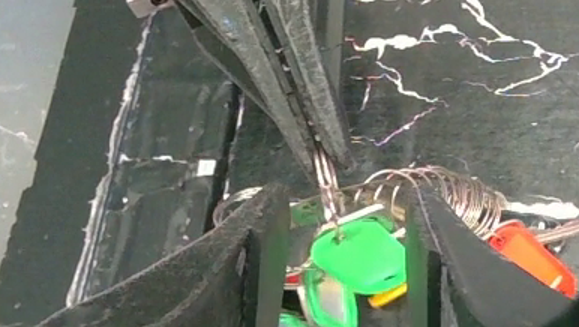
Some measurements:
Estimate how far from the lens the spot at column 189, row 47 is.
40.7 cm.
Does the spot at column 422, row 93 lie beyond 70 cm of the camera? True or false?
False.
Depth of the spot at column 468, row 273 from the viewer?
8.8 cm.
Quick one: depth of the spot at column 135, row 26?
42.2 cm.
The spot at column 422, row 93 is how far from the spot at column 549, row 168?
7.8 cm.
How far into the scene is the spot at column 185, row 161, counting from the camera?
38.1 cm.
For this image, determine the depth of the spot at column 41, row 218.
39.6 cm.
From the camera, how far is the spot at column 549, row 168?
30.9 cm.
